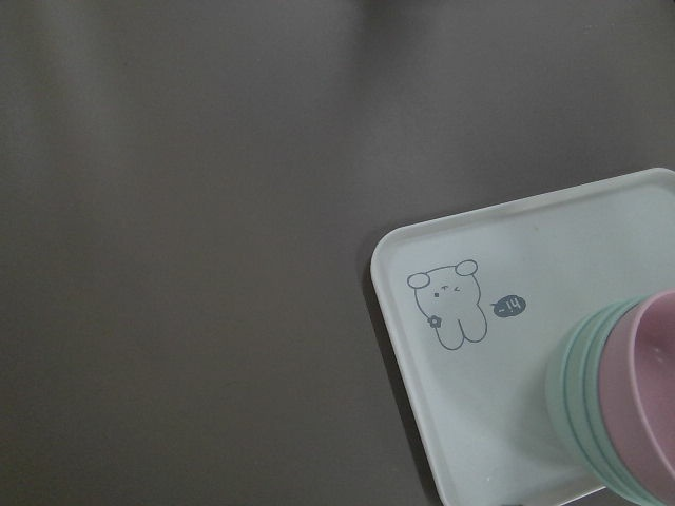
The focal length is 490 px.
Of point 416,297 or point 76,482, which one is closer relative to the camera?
point 76,482

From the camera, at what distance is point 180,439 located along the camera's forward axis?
1.054 ft

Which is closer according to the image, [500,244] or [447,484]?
[447,484]

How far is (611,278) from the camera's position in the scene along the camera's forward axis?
40.2 centimetres

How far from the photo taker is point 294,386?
34.1 cm

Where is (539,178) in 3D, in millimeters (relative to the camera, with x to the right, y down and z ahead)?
(171, -66, 417)

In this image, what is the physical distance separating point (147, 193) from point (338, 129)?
0.512 ft

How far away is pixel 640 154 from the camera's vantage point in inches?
17.34

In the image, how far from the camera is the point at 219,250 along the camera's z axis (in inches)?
14.08

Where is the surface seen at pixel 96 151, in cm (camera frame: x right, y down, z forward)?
(-17.9, -7.7, 36.3)

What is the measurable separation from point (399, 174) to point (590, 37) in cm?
24.9

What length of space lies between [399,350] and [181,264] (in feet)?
0.55

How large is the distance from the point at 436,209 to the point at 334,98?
0.407ft

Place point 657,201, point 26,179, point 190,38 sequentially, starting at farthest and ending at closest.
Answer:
1. point 657,201
2. point 190,38
3. point 26,179

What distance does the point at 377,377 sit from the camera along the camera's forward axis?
351 millimetres

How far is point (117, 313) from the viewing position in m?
0.34

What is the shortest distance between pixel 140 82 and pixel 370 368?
0.28 m

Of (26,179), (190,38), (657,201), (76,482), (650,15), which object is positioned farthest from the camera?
(650,15)

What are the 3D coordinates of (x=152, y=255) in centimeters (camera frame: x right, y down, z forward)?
(-13.2, 0.0, 34.9)

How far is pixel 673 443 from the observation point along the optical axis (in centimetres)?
32.4

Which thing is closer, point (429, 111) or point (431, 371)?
point (431, 371)

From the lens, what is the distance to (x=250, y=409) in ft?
1.09

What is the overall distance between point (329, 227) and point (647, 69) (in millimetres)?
354
